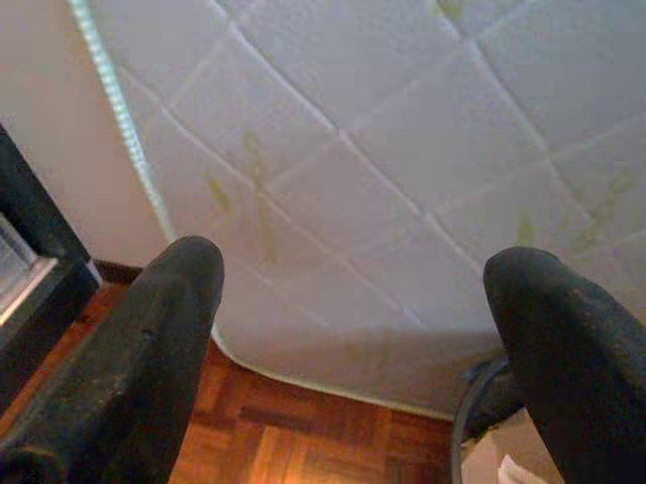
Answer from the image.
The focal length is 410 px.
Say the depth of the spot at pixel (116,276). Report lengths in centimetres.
74.2 cm

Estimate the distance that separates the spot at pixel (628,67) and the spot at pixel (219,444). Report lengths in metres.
0.614 m

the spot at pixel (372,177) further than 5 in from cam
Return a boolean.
true

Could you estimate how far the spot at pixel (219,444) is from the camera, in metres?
0.581 m

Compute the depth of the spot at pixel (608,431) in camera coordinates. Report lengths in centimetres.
6.1 cm

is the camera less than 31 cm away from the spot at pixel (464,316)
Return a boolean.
false

